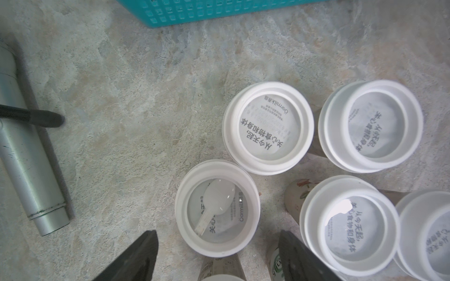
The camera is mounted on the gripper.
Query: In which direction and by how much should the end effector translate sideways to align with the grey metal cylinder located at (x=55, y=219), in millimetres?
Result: 183 mm to the left.
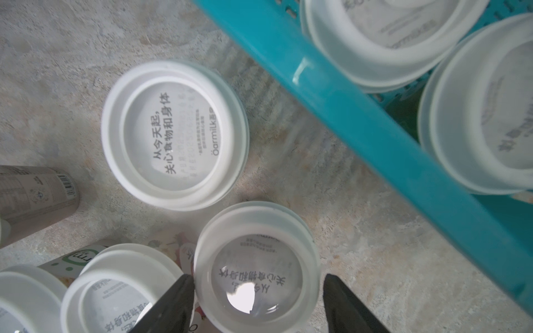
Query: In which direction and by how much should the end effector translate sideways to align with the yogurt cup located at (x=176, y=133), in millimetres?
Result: 43 mm to the left.
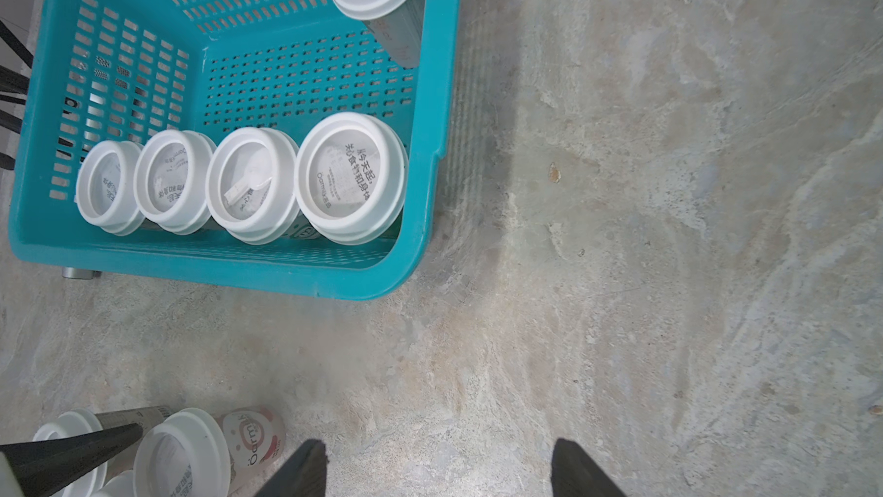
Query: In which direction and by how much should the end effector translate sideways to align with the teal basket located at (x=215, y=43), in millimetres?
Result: 243 mm to the left.
